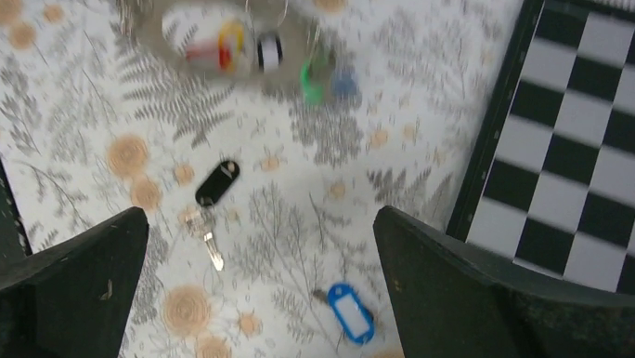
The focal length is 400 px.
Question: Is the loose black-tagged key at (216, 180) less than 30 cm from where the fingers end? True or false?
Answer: True.

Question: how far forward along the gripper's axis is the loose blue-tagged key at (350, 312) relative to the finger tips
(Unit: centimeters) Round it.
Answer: 3

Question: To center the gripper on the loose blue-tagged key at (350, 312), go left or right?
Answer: right

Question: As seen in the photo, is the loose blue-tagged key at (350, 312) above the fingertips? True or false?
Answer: False.

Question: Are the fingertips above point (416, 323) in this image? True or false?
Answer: True.

